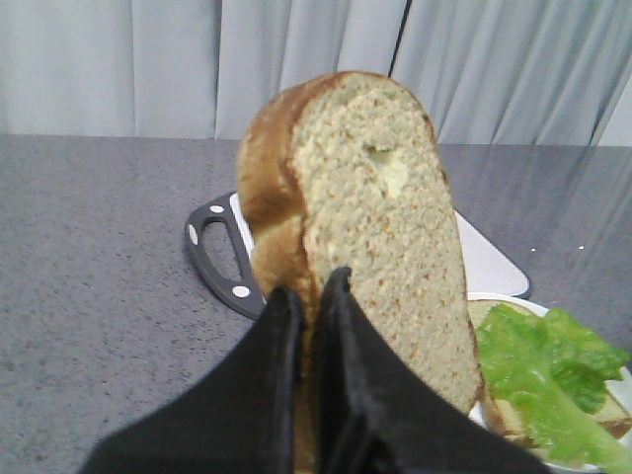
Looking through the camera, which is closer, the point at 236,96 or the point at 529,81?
the point at 236,96

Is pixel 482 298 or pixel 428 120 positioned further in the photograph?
pixel 482 298

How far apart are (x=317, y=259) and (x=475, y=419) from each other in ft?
0.972

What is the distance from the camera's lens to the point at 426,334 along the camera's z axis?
0.160m

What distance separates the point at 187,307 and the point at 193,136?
388mm

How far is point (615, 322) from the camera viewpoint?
0.511 metres

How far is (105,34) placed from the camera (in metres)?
0.634

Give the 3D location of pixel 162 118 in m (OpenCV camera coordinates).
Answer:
(-0.227, -0.142, 0.716)

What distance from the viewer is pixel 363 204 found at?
13.9 cm

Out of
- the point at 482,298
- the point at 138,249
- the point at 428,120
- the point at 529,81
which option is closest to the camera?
the point at 428,120

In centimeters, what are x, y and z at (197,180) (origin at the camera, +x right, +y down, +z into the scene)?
(-15.6, -4.6, 63.2)

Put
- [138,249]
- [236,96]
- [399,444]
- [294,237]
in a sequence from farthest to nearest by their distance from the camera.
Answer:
[236,96] > [138,249] > [294,237] > [399,444]

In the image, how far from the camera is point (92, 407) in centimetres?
32.9

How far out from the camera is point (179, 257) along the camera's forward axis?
0.483m

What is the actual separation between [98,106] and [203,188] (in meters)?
0.210

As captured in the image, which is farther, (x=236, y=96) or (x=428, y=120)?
(x=236, y=96)

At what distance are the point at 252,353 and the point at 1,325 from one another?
0.374 m

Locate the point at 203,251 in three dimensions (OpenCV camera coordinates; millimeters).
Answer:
(-110, 35, 471)

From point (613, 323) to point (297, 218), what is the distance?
0.512 metres

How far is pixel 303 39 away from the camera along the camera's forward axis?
2.382 feet

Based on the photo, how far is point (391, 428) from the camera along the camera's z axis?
0.065 m

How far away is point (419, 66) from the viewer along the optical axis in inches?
32.26

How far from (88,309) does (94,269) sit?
55 millimetres
